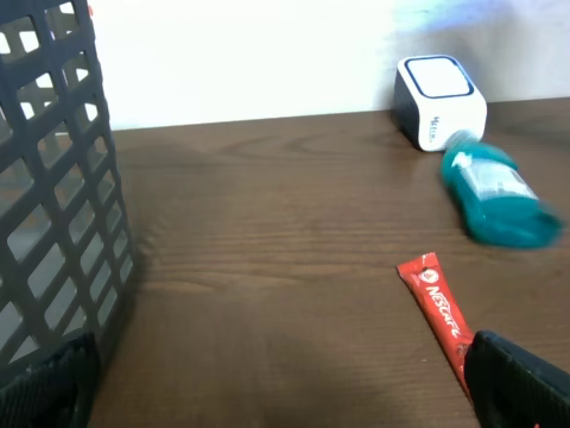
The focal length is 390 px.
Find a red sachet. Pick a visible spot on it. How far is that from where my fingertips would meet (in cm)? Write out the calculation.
Where the fingertips would meet: at (275, 351), depth ≈ 9.5 cm
Red sachet: at (420, 272), depth ≈ 31.3 cm
Ahead = object depth - fingertip depth = 31.3 - 9.5 = 21.8 cm
Right of the fingertips ≈ 11.6 cm
Down from the fingertips ≈ 1.4 cm
Distance = sqrt(ahead^2 + right^2 + down^2) = sqrt(21.8^2 + 11.6^2 + 1.4^2) = 24.7 cm
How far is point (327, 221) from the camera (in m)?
0.390
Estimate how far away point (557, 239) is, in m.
0.358
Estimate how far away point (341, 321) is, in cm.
29.4
